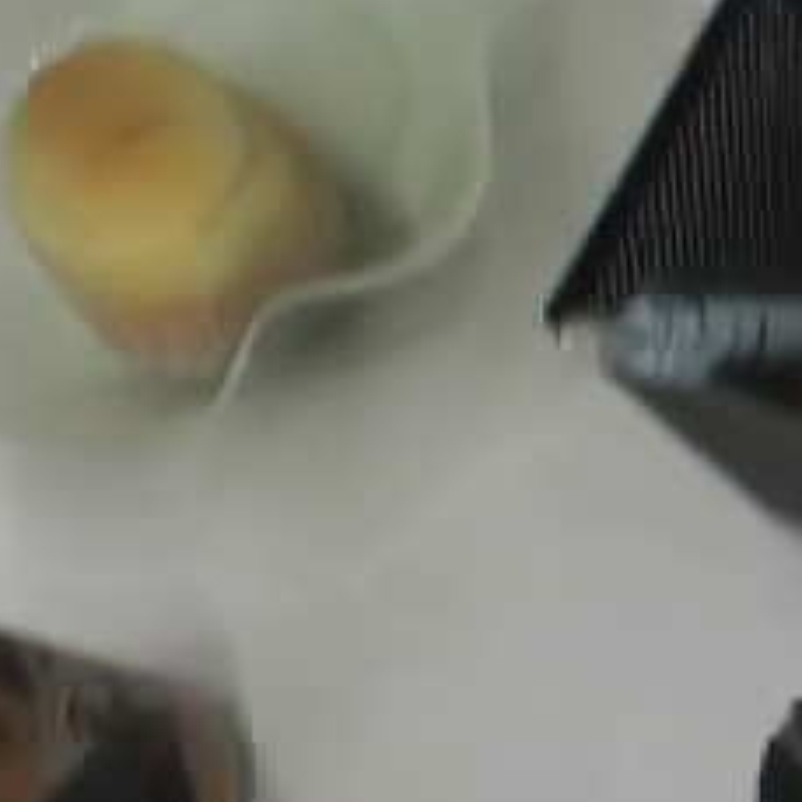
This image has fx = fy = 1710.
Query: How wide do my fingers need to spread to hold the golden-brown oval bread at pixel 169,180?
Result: The span of the golden-brown oval bread at pixel 169,180 from edge to edge is 56 mm.
